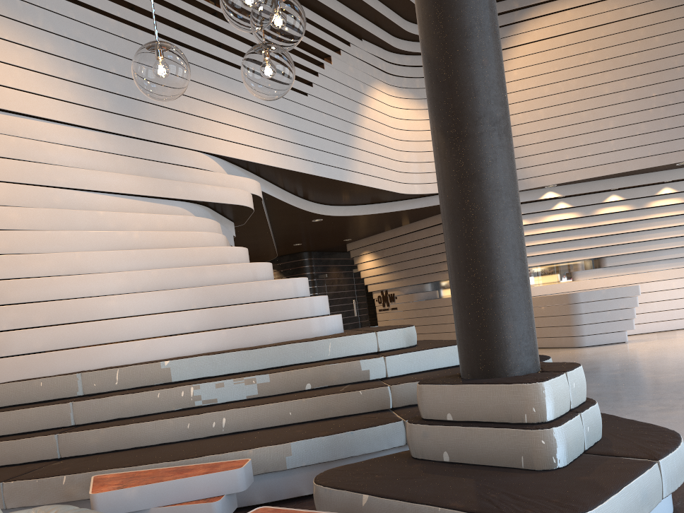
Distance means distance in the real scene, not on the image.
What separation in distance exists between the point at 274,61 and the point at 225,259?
12.2 feet

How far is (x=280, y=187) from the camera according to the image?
8.73 metres

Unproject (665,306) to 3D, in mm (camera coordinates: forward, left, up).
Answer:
(11080, -5753, -889)

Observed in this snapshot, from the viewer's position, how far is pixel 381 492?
246 cm

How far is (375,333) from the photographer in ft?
16.1

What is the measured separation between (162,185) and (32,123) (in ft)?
4.04

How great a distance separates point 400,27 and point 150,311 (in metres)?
7.23

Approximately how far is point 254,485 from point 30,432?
1.67m

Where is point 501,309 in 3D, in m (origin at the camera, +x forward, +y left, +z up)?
(2.83, -0.73, -0.24)

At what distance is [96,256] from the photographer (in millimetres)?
4798

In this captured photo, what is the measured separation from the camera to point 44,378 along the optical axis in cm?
424

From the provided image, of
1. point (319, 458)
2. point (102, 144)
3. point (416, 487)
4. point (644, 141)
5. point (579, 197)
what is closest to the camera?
point (416, 487)

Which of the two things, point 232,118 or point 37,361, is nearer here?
point 37,361

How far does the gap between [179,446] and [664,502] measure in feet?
9.06

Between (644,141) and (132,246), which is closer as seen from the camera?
(132,246)

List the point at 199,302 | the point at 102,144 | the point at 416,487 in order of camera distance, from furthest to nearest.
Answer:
the point at 102,144
the point at 199,302
the point at 416,487

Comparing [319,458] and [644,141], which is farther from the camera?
[644,141]

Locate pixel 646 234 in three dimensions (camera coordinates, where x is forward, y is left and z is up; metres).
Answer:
(10.96, -5.29, 0.36)

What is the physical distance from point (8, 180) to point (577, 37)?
8953 millimetres

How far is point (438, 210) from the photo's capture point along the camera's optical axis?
11663mm

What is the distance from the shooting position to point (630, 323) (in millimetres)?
10071

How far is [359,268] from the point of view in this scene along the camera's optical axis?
1521 centimetres

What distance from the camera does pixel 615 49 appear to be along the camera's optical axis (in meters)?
10.2
